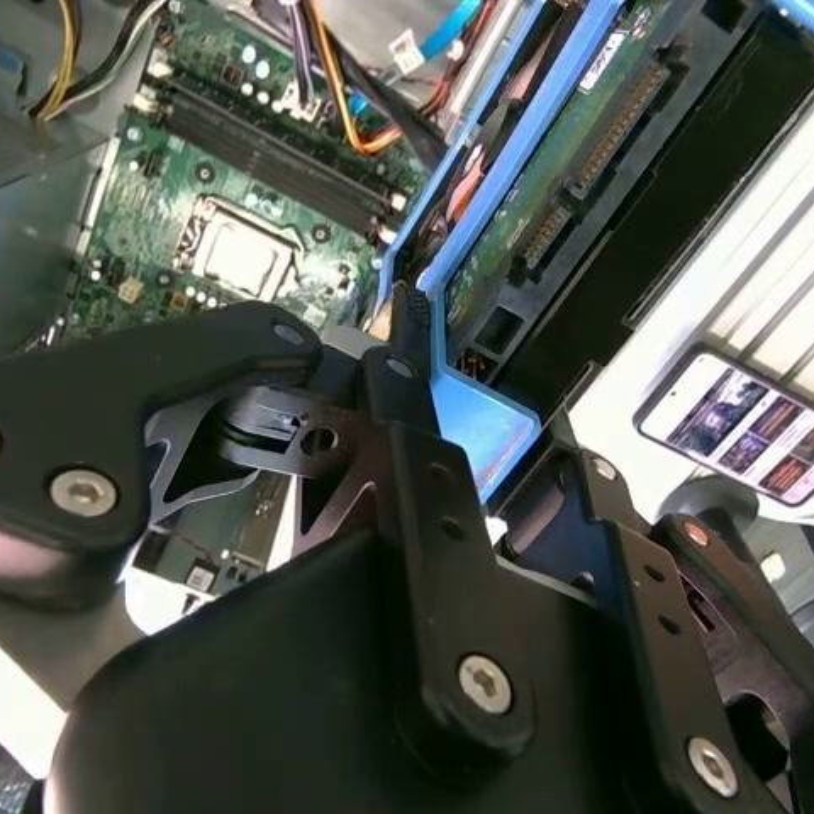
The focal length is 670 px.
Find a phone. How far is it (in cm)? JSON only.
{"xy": [714, 411], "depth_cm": 47.6}
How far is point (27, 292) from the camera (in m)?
0.383
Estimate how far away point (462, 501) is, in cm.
8.6
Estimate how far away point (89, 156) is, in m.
0.375
